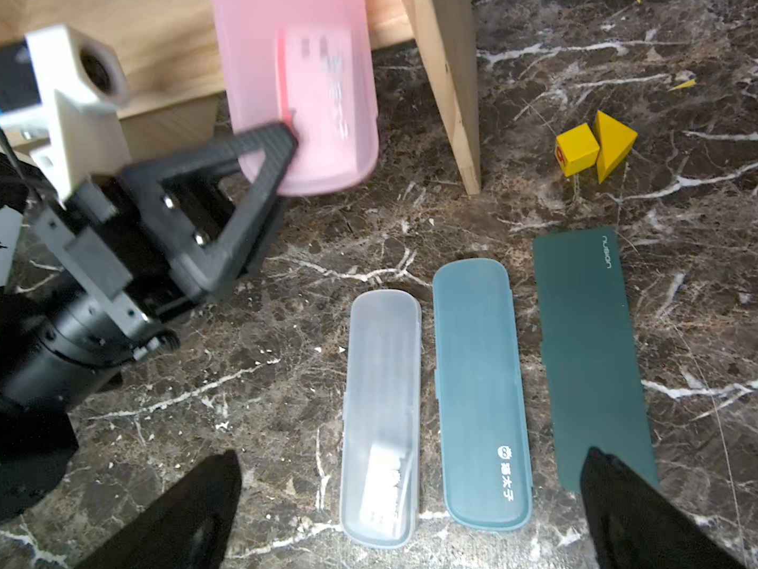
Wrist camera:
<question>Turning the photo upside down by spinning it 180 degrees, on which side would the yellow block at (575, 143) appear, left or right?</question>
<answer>left</answer>
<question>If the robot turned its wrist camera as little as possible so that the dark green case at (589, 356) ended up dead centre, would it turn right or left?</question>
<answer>right</answer>
